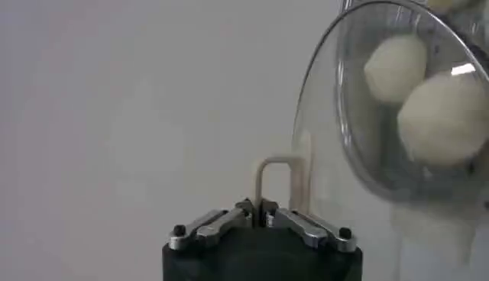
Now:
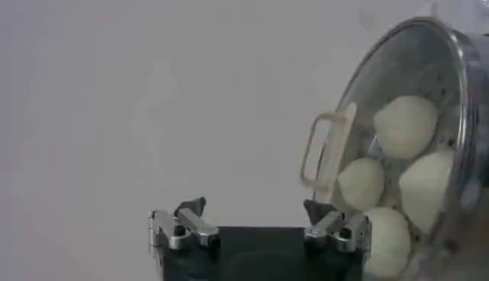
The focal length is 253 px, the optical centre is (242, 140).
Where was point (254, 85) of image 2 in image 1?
[233, 17]
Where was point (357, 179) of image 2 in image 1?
[393, 72]
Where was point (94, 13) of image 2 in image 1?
out of view
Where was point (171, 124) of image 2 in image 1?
[153, 89]
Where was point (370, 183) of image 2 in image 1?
[412, 70]
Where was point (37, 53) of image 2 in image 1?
out of view
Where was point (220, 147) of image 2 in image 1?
[215, 100]
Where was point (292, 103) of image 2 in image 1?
[283, 27]
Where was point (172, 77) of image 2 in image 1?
[137, 34]
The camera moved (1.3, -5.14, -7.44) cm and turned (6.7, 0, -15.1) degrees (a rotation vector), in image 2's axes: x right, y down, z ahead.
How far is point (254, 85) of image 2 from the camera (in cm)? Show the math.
Match in image 1: (233, 17)
Lens distortion: small
Without the rotation = (233, 17) rotated by (-6.7, 0, 15.1) degrees = (260, 53)
Shift in y = 53 − 85 = -32 px
Pixels from centre = 53 − 140 = -87 px
Depth = (focal length × move down − pixels from centre × move ahead) / shift = (253 × (-5.14) − (-87) × (-7.44)) / (-32) = (-1300.42 − 647.28) / (-32) = -1947.7 / (-32) = 60.9 cm
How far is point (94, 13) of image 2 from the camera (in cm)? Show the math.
Match in image 1: out of view, so can't triangulate
Depth by eye ≈ 61.8 cm
